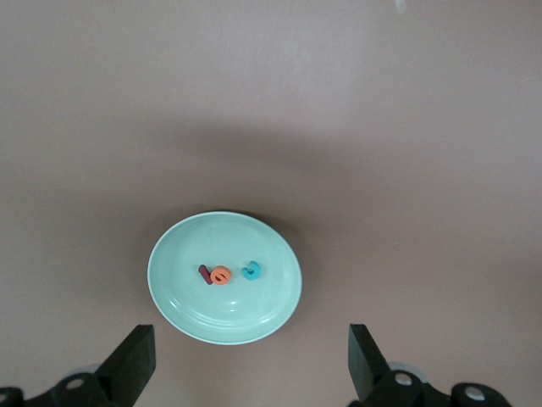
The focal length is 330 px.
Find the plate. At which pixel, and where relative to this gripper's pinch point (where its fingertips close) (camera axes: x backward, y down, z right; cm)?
[229, 318], offset (-29.7, 9.4, -5.1)

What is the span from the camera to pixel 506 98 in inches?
14.46

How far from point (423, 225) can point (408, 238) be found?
0.02 metres

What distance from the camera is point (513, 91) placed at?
0.36 meters

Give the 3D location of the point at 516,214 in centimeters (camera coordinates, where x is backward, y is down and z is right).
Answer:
(-41.6, 1.0, 31.0)

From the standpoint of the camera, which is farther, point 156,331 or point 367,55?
point 156,331

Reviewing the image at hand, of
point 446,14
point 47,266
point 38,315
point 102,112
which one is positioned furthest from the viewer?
point 38,315

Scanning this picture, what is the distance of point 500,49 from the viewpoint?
350 mm

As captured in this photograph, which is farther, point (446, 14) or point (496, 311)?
point (496, 311)

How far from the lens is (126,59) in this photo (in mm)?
354

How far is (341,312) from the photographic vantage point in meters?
0.47

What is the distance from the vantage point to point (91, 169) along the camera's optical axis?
396 mm

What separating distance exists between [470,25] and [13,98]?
50.7 cm

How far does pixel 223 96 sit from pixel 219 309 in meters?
0.28

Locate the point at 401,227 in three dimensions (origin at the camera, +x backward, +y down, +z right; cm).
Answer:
(-42.2, 2.6, 16.5)

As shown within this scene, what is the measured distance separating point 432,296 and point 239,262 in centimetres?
27.5

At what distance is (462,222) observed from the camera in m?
0.42

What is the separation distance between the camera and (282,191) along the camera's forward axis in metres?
0.41
